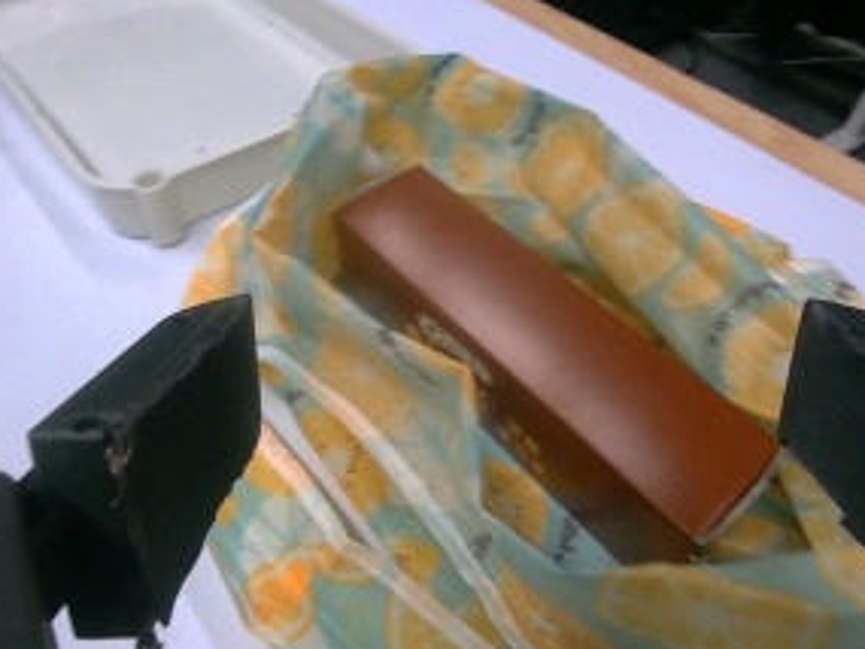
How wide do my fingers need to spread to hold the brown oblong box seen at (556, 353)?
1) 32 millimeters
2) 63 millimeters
2
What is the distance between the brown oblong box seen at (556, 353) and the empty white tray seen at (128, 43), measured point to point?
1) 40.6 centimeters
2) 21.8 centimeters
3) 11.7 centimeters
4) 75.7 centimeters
1
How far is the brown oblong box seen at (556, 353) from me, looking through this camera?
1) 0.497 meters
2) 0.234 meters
2
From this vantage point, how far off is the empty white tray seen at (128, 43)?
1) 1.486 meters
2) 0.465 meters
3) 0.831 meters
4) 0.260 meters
2
